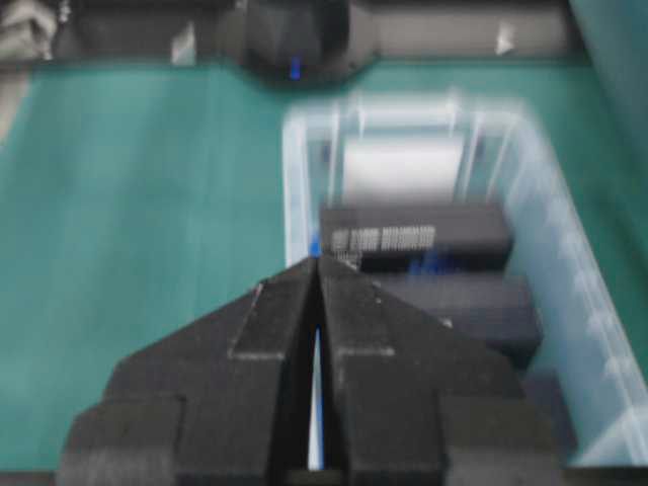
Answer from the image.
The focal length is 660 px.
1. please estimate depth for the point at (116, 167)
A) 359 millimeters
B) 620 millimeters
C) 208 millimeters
B
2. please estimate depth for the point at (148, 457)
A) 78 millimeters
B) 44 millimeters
A
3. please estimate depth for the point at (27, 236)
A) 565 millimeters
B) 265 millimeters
A
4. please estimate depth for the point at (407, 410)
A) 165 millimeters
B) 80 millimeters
B
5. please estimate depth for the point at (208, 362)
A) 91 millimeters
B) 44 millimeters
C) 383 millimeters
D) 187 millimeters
A
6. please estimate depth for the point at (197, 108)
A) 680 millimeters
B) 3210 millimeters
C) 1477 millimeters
A
